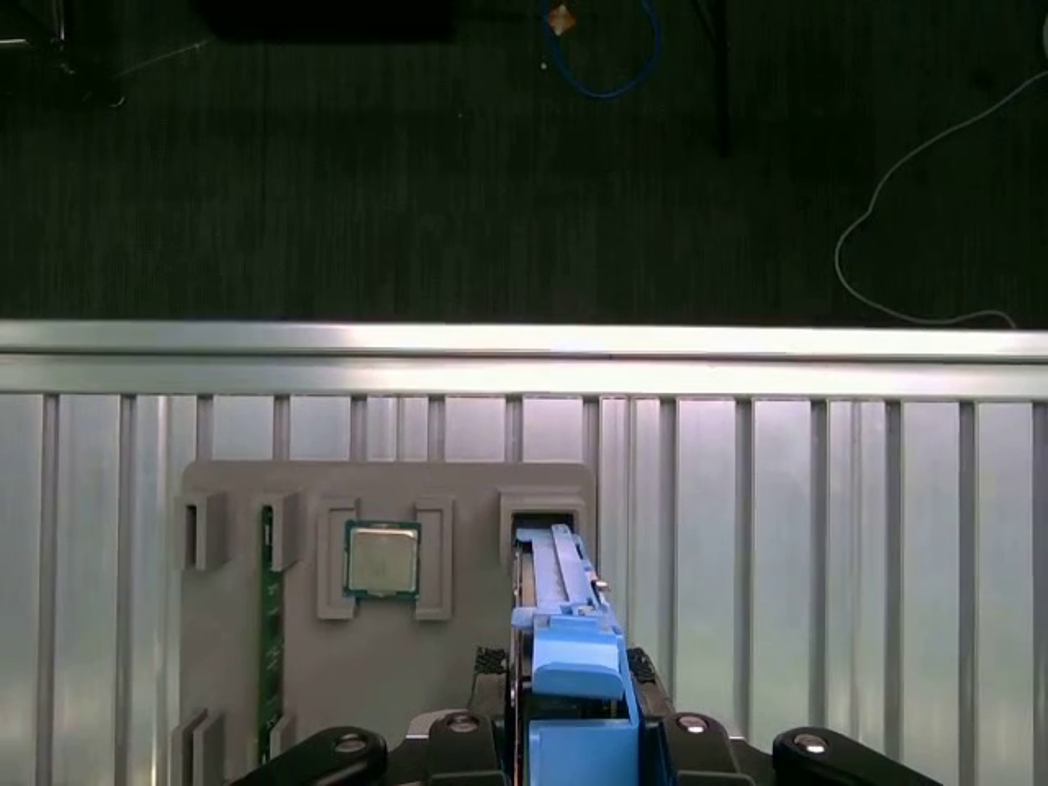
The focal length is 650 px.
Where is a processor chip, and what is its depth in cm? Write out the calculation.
Location: (380, 562)
Edges: (380, 597), (383, 520)
Apparent size = sqrt((383 - 380)^2 + (597 - 520)^2) = 77 px
Actual size: about 3.7 cm
Distance = focal length * actual size / apparent size = 650 * 3.7 / 77 = 31.2 cm
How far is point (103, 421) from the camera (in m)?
0.327
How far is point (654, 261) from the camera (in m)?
1.162
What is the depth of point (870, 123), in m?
1.192
